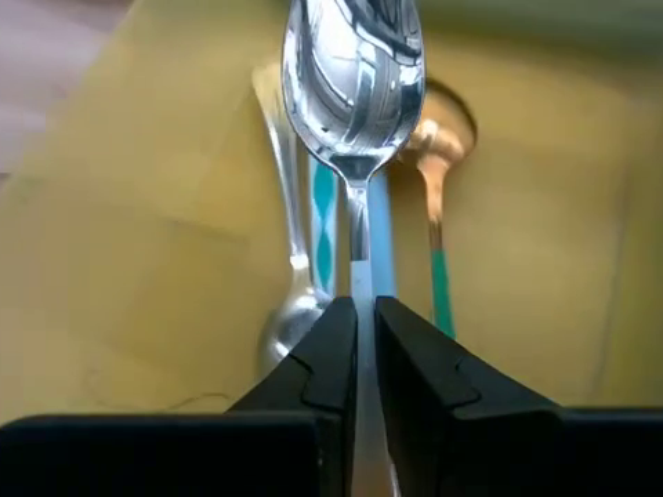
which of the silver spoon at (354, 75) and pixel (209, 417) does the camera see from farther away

The silver spoon at (354, 75)

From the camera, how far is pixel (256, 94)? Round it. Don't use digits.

Twenty-one centimetres

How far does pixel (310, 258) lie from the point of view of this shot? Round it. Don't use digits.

Seventeen centimetres

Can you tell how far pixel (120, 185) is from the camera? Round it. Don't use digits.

Twenty centimetres

